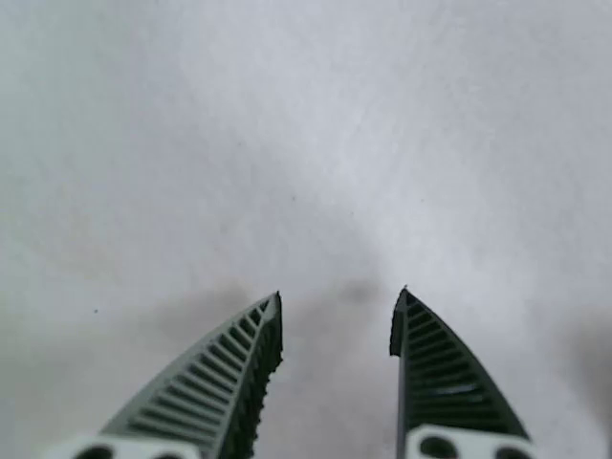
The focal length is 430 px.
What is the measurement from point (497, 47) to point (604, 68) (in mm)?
39

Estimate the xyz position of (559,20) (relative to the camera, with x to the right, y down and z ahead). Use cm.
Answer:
(8.7, -7.2, 14.8)

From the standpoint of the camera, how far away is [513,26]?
0.484 feet

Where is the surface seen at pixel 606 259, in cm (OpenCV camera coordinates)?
(10.5, 1.0, 15.1)

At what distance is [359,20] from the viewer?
5.68 inches

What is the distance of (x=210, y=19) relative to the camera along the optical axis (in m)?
0.140

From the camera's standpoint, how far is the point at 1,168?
13.3cm

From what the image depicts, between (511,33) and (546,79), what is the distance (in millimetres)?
20

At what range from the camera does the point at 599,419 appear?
15.1cm

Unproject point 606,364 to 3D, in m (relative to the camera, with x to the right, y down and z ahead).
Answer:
(0.104, 0.046, 0.150)

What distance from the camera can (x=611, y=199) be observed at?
0.491ft

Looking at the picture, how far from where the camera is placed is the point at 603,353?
0.150 meters

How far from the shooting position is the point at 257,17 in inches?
5.56

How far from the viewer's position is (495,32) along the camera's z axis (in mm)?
148
